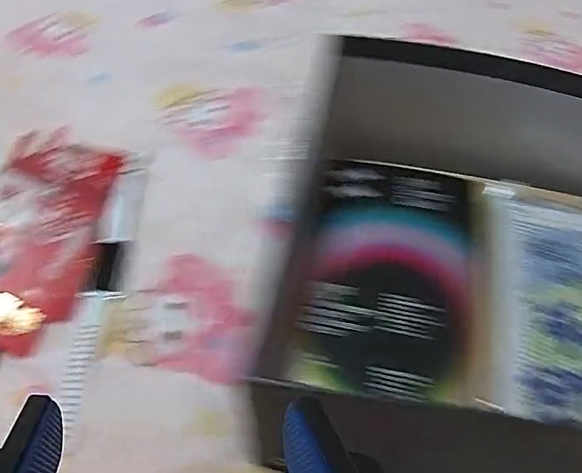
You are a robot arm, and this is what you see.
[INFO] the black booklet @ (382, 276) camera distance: 27.8cm.
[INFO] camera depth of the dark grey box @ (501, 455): 18.6cm.
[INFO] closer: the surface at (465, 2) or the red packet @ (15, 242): The red packet @ (15, 242).
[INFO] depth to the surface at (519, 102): 31.8cm.
